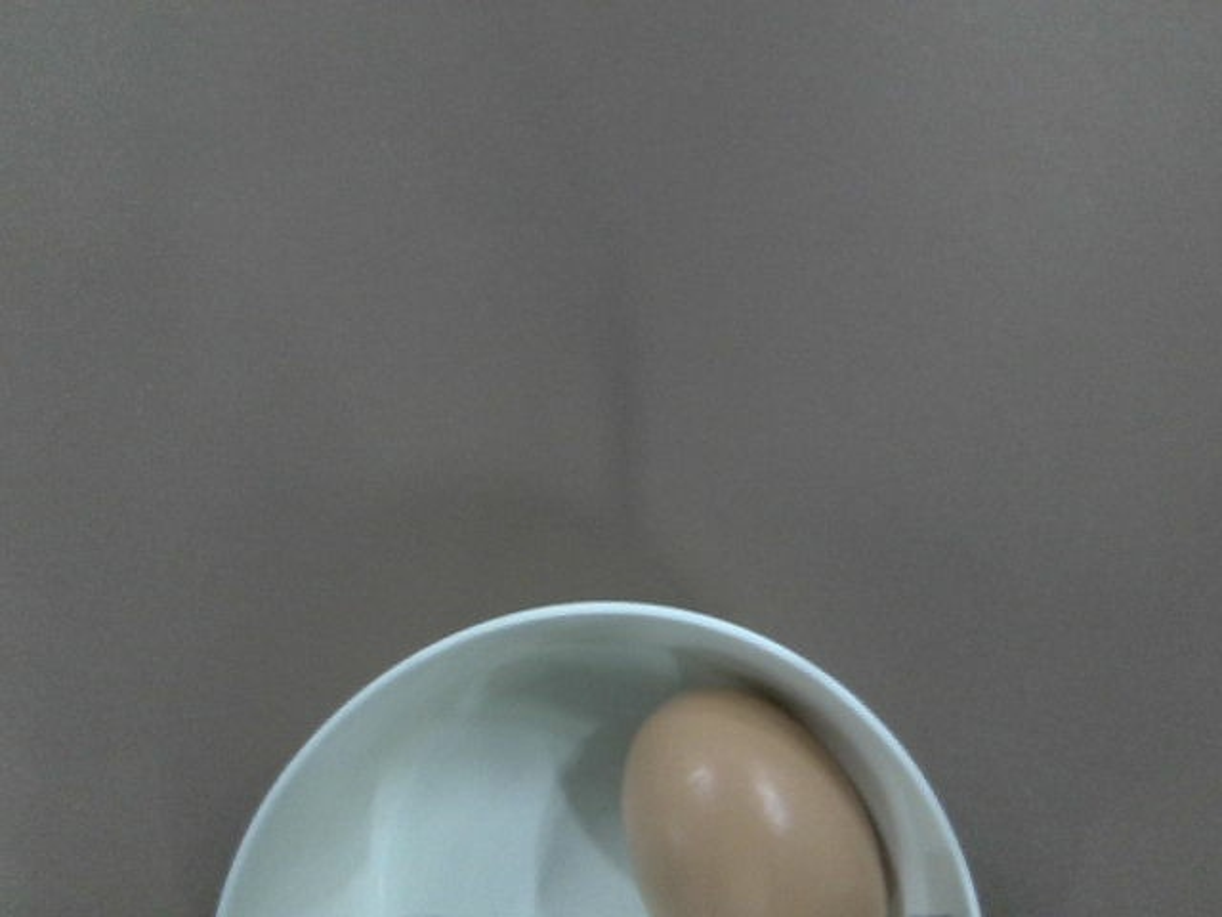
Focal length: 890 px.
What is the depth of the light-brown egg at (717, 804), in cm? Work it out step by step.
Actual size: about 4.1 cm
Opposite edges: (623, 804), (862, 804)
Size in pixels = 862 - 623 = 239 px
Distance = focal length * actual size / size in pixels = 890 * 4.1 / 239 = 15.3 cm
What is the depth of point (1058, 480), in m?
0.19
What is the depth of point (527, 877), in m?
0.18
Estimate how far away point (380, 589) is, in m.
0.18
